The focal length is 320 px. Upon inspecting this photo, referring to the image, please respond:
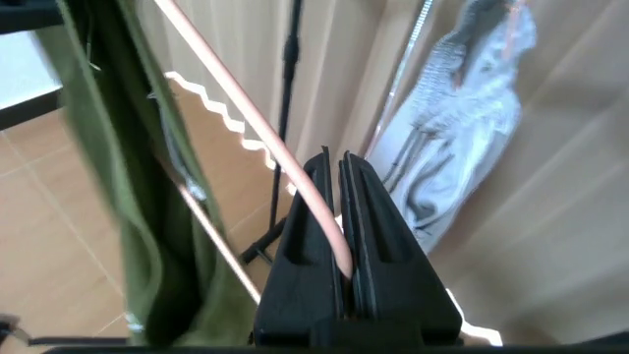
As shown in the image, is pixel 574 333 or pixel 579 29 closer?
pixel 579 29

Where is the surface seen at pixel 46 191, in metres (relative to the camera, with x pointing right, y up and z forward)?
(-1.011, -0.053, 1.211)

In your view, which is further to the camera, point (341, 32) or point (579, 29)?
point (341, 32)

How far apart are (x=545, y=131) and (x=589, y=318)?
1.758 feet

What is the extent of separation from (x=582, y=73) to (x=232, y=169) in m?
1.14

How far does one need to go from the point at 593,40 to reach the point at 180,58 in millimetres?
1275

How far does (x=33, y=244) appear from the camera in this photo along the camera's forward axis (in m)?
1.10

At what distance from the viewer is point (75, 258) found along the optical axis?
42.91 inches

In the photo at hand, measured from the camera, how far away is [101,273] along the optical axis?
1.07 m

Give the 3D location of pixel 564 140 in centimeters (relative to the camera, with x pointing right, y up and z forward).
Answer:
(46.0, 6.8, 58.2)

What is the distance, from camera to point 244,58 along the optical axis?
3.434 ft

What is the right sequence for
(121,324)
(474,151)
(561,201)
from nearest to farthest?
(474,151) → (561,201) → (121,324)

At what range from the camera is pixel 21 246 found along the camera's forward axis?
1092 mm

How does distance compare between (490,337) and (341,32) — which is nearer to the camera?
(341,32)

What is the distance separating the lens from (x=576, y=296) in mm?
772

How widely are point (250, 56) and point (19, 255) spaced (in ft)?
3.36

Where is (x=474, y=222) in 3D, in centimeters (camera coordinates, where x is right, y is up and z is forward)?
(42.0, -11.8, 83.4)

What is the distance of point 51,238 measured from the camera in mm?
1118

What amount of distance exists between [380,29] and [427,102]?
0.31m

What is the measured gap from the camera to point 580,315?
0.80 meters

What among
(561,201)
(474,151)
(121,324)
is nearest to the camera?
(474,151)

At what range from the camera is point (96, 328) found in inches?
38.63
